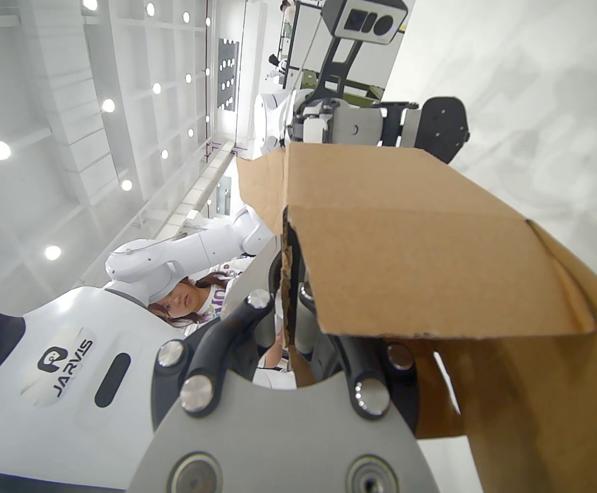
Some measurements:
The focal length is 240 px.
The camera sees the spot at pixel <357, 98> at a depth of 25.5 in.
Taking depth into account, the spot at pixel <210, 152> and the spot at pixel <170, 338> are 272.2 in apart.
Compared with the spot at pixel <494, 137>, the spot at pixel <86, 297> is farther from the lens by 6.0 in.
